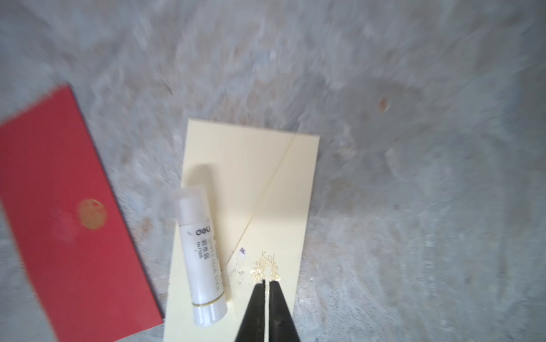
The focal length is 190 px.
At which pixel can you see a white glue stick, and how far away, in cm?
[203, 260], 14.9cm
Give a pixel on a cream envelope, and its distance along the optical axis in cm.
[250, 165], 16.0cm
Point to the red envelope.
[58, 221]
